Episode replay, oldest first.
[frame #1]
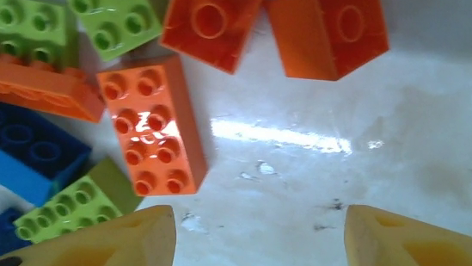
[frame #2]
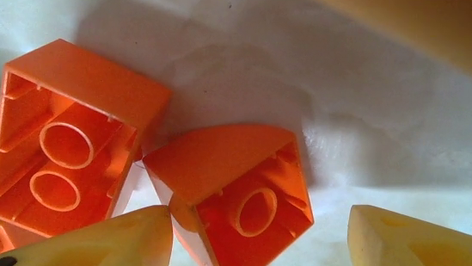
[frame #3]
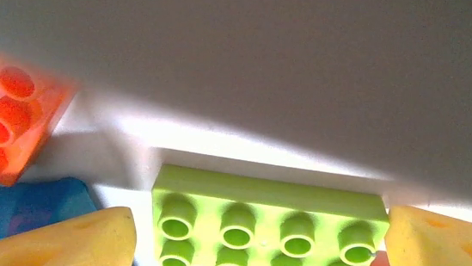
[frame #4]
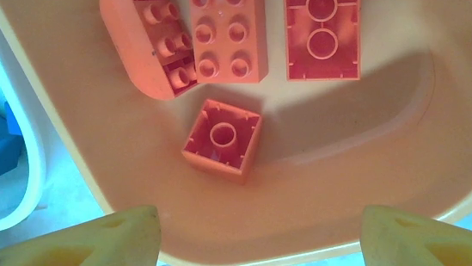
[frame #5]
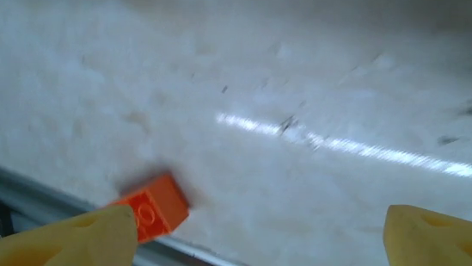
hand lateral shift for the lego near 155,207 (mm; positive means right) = -64
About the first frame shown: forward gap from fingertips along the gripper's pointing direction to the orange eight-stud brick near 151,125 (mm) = 58
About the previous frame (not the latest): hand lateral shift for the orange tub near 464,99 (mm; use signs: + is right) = +79
